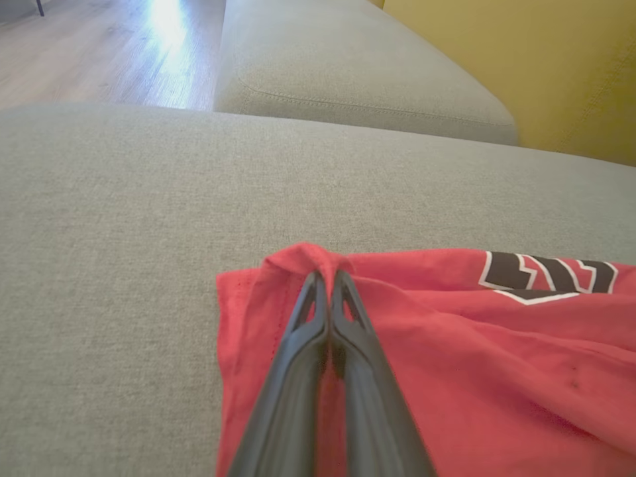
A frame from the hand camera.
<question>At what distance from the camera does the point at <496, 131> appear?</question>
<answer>60.7 cm</answer>
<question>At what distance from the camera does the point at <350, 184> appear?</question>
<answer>26.0 cm</answer>
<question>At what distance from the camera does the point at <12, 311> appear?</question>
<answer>14.8 cm</answer>
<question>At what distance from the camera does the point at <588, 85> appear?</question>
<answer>54.3 cm</answer>
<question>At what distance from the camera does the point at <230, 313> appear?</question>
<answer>14.9 cm</answer>
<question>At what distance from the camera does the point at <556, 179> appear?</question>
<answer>33.9 cm</answer>
